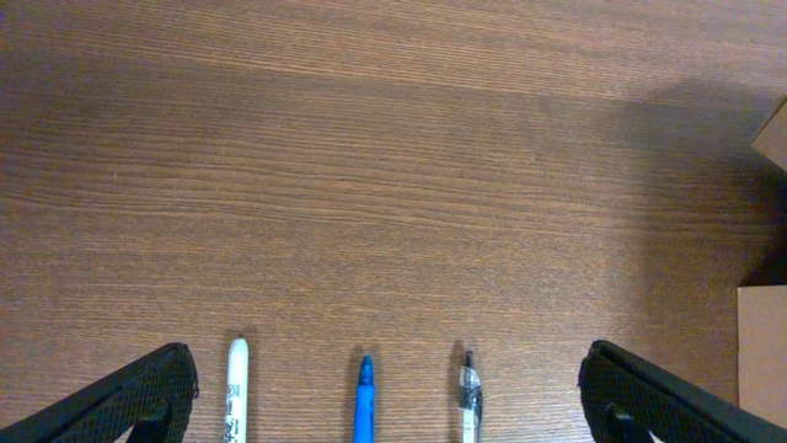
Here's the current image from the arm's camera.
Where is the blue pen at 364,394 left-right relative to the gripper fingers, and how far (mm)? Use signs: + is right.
-17
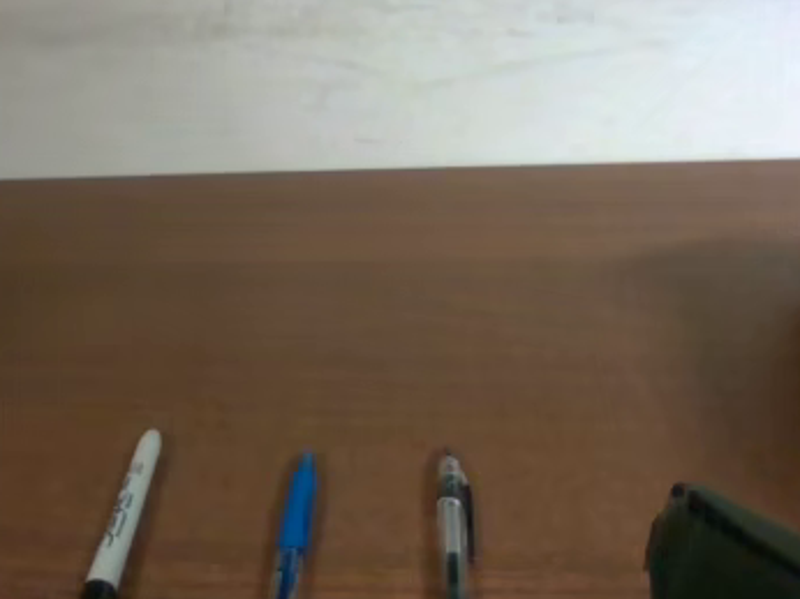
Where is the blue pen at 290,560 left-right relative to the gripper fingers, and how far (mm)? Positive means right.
-4
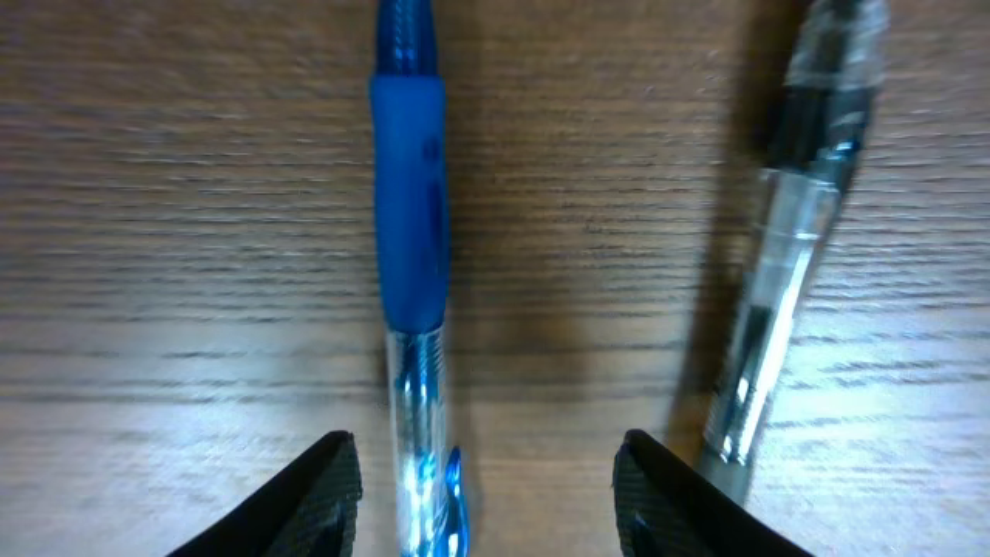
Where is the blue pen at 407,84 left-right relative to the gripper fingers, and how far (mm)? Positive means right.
-12
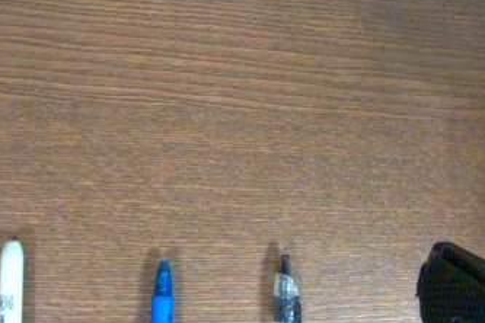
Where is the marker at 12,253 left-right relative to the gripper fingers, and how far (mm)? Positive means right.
-92
